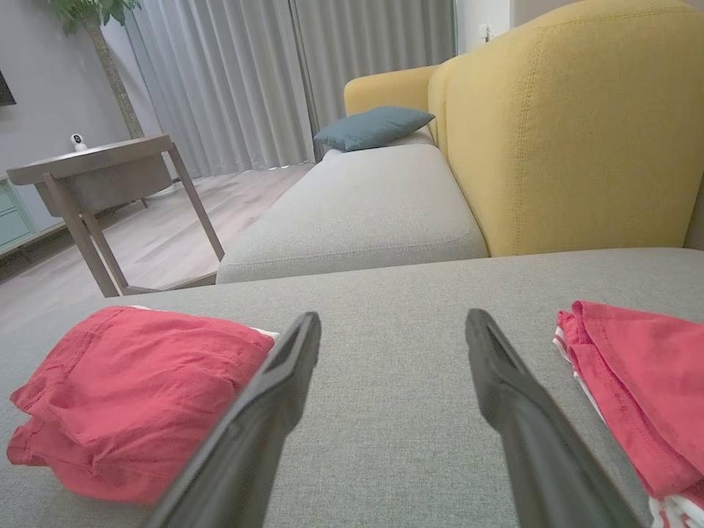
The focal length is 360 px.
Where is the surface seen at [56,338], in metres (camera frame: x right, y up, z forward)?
(-0.396, -0.101, 0.506)

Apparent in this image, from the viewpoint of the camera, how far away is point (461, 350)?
0.31 m

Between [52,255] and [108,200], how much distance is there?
1.71m

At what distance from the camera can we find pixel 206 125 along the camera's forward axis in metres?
3.92

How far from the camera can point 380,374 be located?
0.31 meters

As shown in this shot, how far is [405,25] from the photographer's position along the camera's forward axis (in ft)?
10.84

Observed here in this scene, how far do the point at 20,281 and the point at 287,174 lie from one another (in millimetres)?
2101

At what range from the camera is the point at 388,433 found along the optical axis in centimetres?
25.3

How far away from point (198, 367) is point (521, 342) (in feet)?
0.88

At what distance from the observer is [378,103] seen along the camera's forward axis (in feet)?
9.02

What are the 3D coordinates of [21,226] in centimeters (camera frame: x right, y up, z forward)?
(-185.4, 21.0, 216.6)

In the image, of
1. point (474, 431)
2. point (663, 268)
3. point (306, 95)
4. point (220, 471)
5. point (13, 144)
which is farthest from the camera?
point (306, 95)

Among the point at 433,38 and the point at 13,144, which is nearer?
the point at 13,144

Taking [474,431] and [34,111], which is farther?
[34,111]

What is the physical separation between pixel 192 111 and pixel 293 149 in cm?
105.6

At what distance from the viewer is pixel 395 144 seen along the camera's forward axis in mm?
1780

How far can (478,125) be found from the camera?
760mm

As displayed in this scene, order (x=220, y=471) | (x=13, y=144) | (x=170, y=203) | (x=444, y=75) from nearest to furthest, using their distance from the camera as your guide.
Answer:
(x=220, y=471), (x=444, y=75), (x=13, y=144), (x=170, y=203)

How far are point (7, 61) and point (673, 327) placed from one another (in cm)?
365.5

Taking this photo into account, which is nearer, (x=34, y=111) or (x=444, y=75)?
(x=444, y=75)

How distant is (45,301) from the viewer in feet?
5.57

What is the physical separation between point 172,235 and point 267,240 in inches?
69.93

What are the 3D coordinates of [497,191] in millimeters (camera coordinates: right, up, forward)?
(255, 127, 623)
